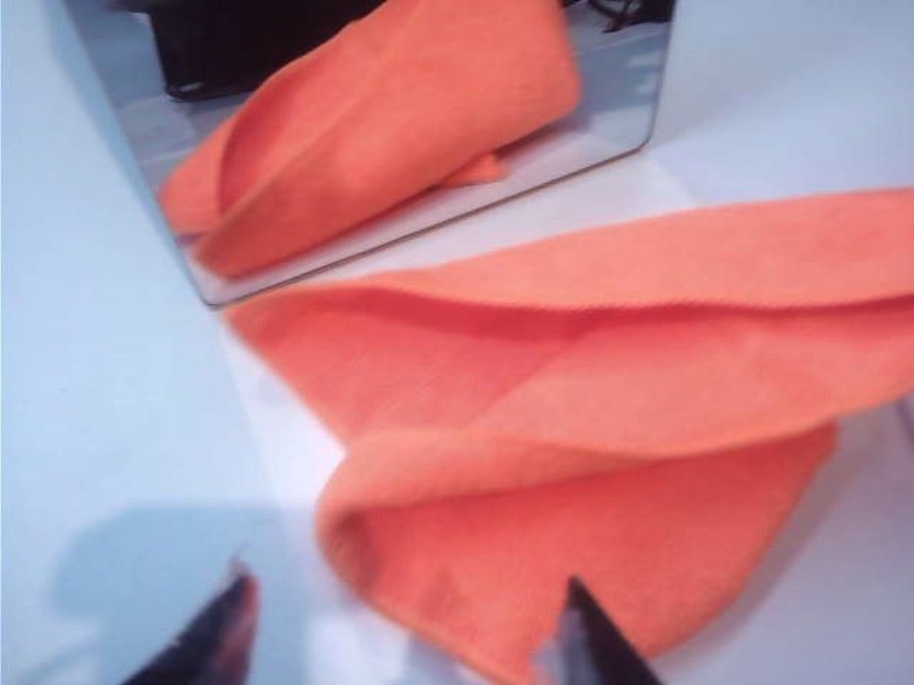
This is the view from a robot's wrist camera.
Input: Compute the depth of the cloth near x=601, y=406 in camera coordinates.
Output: about 18.7 cm
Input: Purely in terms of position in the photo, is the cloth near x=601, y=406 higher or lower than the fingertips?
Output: higher
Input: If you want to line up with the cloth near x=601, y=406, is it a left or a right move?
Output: right
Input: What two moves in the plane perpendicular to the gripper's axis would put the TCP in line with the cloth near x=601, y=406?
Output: right: 4.7 cm, down: 2.7 cm
